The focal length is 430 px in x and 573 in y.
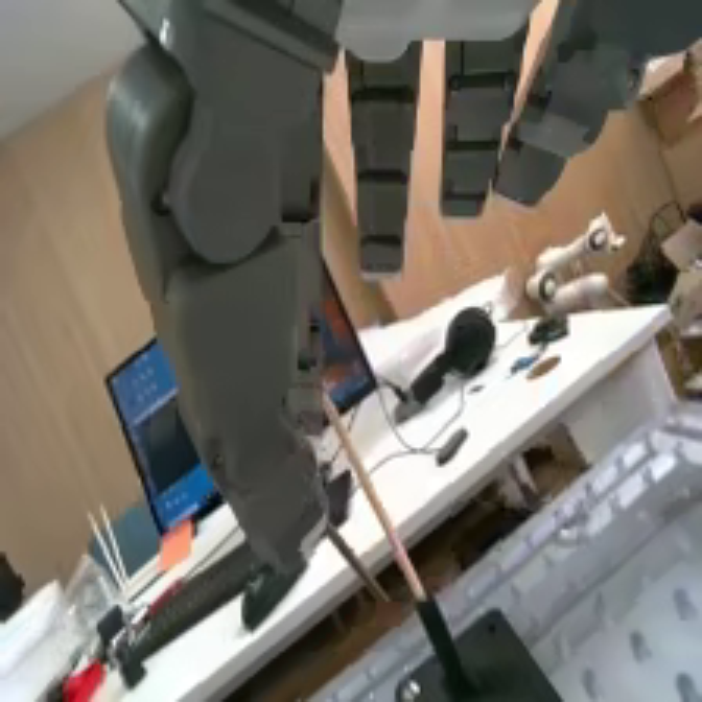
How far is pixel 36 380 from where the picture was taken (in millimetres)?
2566

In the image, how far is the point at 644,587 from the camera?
0.205 meters

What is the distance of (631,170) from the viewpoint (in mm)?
2708

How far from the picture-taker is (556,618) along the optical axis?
8.73 inches

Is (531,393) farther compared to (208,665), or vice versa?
(531,393)

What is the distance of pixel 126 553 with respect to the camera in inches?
90.88

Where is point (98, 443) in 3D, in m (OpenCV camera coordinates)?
(-1.553, 0.429, 2.576)

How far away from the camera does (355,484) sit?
795 mm

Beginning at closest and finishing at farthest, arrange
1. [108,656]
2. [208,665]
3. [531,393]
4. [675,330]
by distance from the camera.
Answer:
[208,665] < [531,393] < [108,656] < [675,330]

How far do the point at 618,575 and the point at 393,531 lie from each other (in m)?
0.119

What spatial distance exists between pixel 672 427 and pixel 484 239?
236.0cm

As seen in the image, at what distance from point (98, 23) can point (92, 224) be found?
83.5cm

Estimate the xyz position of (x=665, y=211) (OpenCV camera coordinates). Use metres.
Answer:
(1.981, -0.664, 2.717)

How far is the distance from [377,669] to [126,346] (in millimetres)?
2713

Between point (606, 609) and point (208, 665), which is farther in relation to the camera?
point (208, 665)

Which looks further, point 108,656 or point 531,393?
point 108,656

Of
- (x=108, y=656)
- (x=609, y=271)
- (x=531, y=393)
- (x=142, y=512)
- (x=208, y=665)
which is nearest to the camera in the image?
(x=208, y=665)

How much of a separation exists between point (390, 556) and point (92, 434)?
102.08 inches

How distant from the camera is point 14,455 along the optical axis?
255.6cm

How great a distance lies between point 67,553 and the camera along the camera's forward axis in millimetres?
2550

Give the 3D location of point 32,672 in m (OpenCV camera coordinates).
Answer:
(-0.738, 0.557, 0.978)

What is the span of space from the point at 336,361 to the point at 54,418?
2.446m

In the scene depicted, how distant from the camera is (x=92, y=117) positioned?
2553mm
